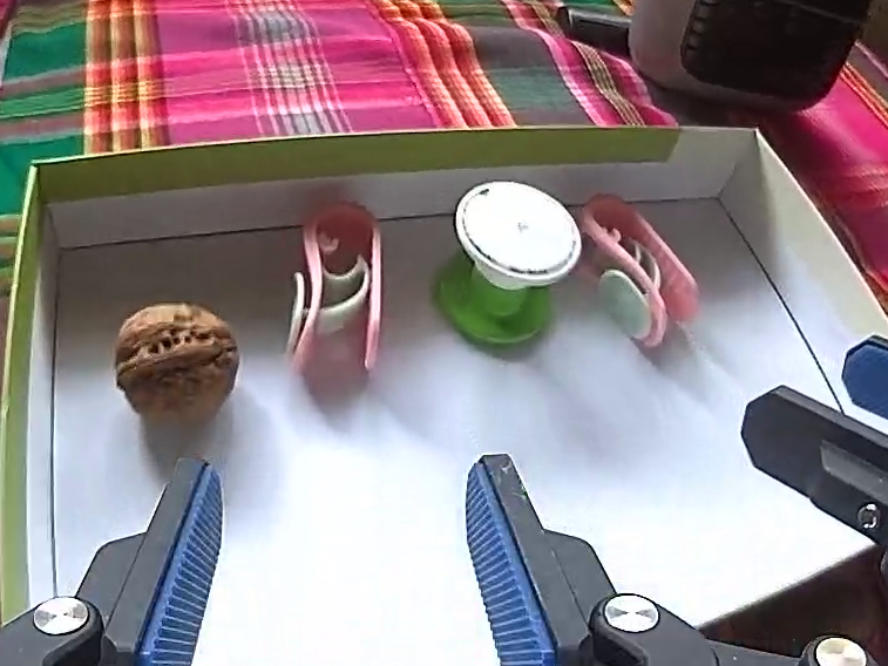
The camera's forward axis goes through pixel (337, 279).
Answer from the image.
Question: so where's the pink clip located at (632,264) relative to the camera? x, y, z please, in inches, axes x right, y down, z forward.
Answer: [3.4, -0.3, 8.0]

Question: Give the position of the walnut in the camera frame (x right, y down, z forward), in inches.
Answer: [-1.5, 0.6, 6.4]

